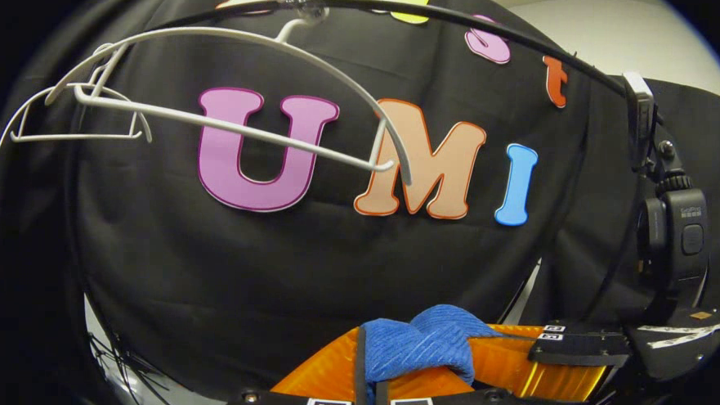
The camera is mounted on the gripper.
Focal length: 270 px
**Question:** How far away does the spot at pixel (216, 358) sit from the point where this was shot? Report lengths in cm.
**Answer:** From where the picture was taken, the spot at pixel (216, 358) is about 56.1 centimetres away.

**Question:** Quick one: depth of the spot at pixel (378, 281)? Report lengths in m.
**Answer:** In camera coordinates, the spot at pixel (378, 281) has a depth of 0.619 metres.

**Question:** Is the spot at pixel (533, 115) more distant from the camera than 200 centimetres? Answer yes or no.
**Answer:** no

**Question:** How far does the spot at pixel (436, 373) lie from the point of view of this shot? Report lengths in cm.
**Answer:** The estimated depth of the spot at pixel (436, 373) from the camera is 9.0 centimetres.

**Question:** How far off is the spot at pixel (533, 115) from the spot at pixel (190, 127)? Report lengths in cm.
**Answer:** Going straight from the spot at pixel (190, 127) to the spot at pixel (533, 115) covers 93.8 centimetres.

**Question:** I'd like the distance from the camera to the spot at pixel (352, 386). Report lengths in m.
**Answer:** Relative to the camera, the spot at pixel (352, 386) sits at a depth of 0.079 metres.

